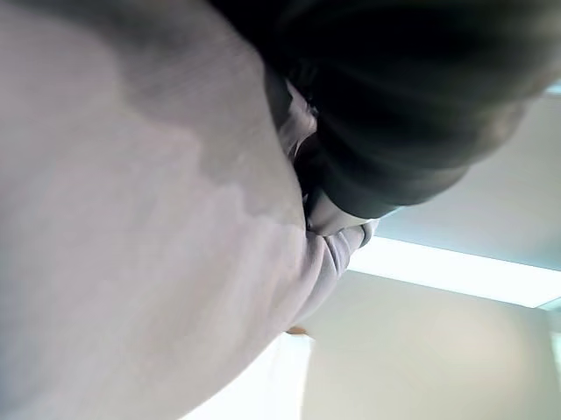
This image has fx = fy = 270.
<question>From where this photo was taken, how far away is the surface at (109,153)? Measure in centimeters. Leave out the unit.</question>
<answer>7.6</answer>
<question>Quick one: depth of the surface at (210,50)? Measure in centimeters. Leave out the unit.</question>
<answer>7.1</answer>
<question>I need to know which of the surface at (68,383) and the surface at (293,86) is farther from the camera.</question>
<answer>surface at (293,86)</answer>
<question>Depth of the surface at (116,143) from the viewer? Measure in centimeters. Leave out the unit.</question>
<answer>7.6</answer>
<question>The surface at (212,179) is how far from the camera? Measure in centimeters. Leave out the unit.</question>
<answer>7.9</answer>
